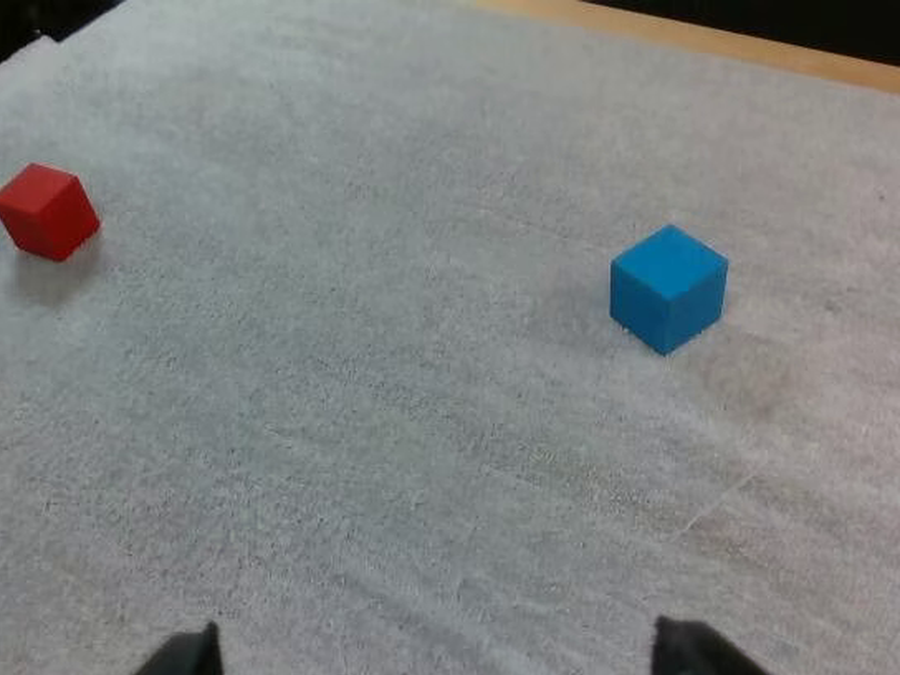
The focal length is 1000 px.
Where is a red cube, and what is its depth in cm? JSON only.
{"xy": [45, 210], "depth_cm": 60.4}
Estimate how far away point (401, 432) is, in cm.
50.3
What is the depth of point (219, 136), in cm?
69.4
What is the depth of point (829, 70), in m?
0.652
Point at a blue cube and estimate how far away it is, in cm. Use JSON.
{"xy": [670, 280], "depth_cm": 49.3}
